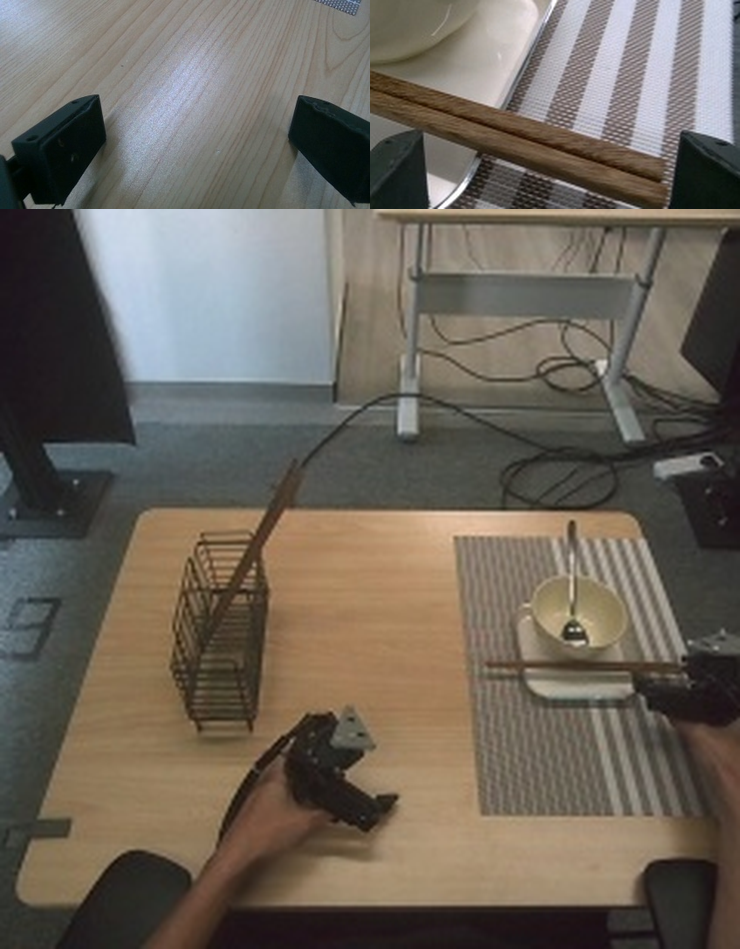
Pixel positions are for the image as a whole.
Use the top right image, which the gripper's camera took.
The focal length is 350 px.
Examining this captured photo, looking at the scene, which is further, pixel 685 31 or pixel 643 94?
pixel 685 31

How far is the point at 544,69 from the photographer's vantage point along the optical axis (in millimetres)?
160

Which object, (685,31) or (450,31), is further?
(685,31)

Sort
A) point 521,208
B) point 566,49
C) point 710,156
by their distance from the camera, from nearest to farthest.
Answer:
1. point 710,156
2. point 521,208
3. point 566,49

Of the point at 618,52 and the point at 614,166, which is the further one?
the point at 618,52

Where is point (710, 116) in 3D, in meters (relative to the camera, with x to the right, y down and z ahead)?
(0.063, 0.005, 0.151)

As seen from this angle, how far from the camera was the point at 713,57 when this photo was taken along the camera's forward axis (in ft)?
0.57

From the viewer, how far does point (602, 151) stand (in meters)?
0.10

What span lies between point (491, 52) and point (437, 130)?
6.1cm

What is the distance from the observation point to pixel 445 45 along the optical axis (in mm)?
158

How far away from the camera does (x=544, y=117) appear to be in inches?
5.59

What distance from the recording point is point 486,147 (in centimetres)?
10.3

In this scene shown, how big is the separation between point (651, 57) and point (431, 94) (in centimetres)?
10.4

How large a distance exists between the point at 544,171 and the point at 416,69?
0.08 meters

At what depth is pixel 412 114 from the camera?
0.354 feet

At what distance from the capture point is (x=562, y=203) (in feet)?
0.39

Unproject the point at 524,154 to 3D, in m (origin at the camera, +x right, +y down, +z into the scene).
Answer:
(-0.009, 0.014, 0.100)

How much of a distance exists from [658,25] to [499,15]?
0.08 meters

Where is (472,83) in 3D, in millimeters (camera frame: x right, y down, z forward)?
(-35, -9, 146)

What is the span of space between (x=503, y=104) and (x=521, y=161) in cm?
2.7

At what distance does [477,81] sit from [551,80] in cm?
3.2

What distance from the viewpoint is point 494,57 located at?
0.16 m

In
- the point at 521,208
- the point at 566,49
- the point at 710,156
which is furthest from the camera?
the point at 566,49
